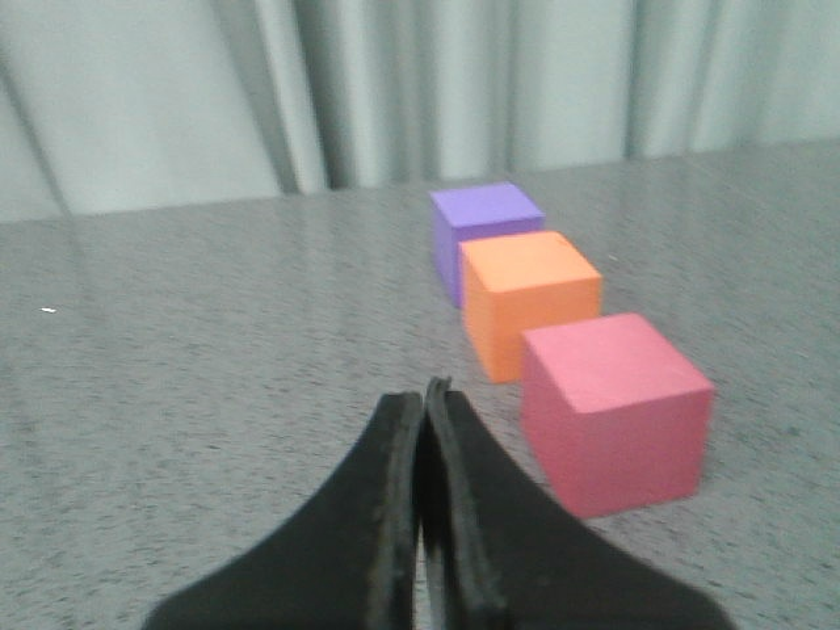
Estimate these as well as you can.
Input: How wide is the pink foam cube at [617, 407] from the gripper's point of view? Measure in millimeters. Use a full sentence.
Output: The true width of the pink foam cube at [617, 407] is 90 mm.
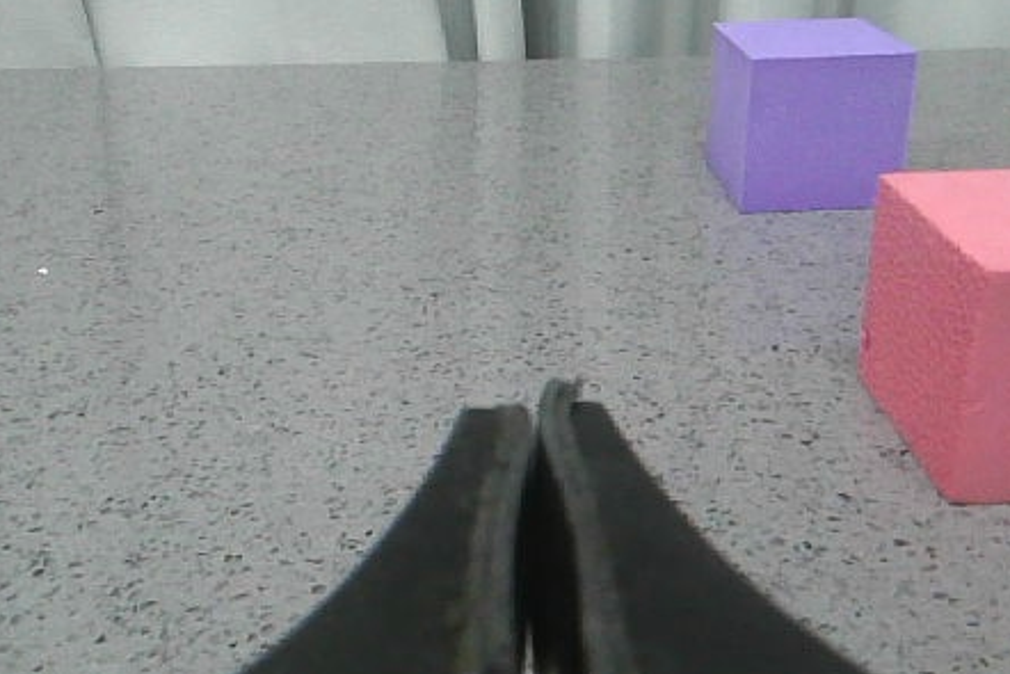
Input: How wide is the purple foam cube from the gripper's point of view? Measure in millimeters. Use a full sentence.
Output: The true width of the purple foam cube is 77 mm.
